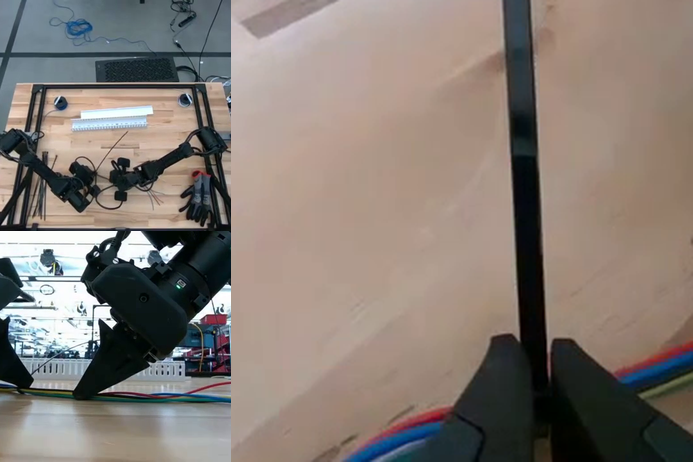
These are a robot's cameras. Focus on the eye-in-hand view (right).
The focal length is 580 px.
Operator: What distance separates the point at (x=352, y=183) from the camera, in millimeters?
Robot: 129 millimeters
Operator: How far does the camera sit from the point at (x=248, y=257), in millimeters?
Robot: 118 millimeters
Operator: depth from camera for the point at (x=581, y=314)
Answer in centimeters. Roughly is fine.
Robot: 11 centimeters
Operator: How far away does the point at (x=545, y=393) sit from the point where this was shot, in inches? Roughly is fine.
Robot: 3 inches
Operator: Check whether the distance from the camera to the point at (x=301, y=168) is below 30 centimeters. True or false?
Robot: True
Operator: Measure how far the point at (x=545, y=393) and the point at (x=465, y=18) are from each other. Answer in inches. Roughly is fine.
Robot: 4 inches
